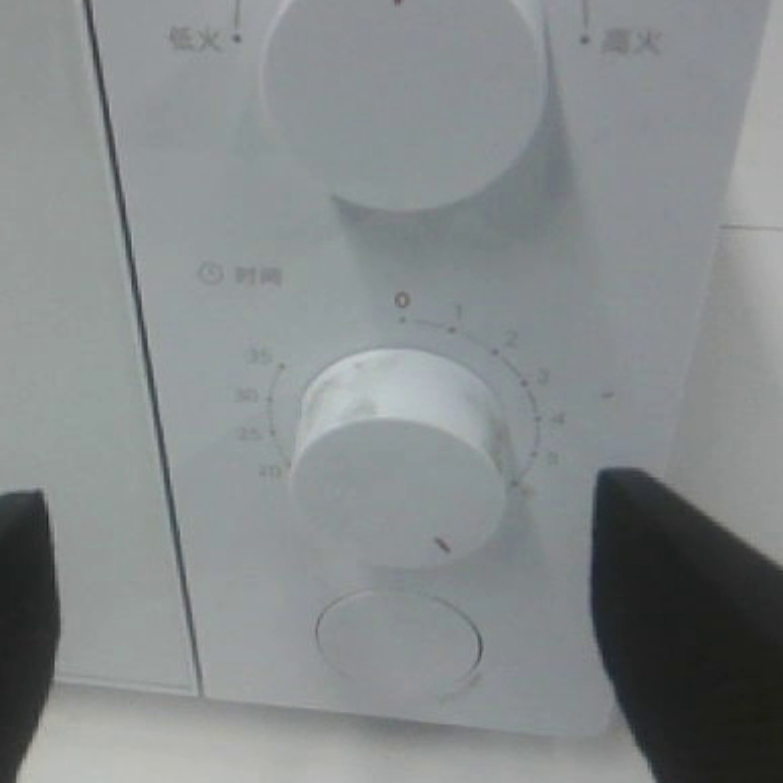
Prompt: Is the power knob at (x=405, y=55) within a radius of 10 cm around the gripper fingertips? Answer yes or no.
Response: yes

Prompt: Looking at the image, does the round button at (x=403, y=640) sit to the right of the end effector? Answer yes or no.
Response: yes

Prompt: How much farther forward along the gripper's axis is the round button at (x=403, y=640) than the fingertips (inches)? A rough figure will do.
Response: 3 in

